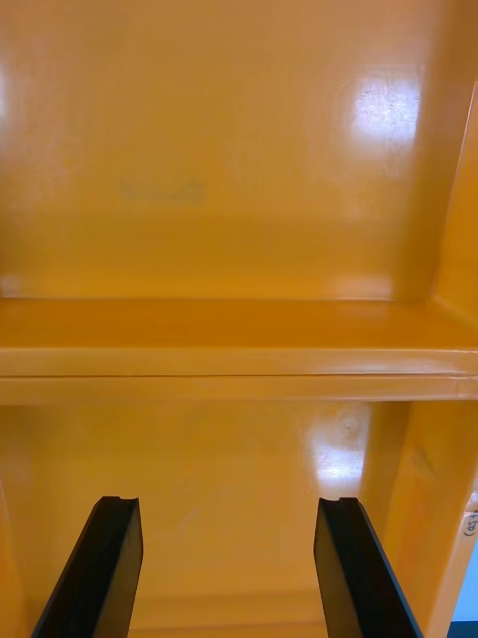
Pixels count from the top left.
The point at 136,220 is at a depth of 229 mm.
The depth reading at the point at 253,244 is 238 mm.
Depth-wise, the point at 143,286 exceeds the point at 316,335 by 35 mm.
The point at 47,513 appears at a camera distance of 296 mm.
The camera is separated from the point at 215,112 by 212 mm.
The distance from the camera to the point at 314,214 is 235 mm.
